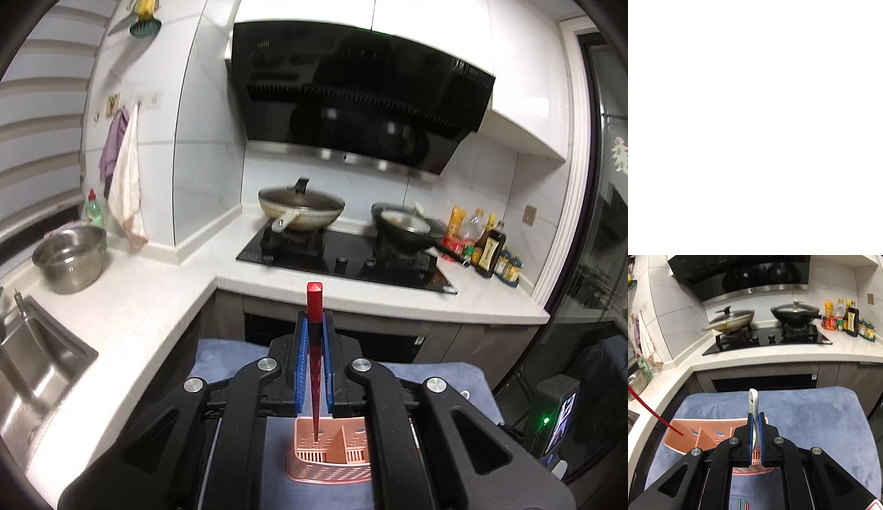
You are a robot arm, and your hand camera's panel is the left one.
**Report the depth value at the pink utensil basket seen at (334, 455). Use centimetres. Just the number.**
24.8

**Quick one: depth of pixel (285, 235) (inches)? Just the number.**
35.3

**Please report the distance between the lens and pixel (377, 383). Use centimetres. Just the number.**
6.7

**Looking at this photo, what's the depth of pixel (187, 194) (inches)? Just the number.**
25.1

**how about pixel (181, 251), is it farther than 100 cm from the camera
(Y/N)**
N

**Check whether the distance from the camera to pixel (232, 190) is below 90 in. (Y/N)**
Y

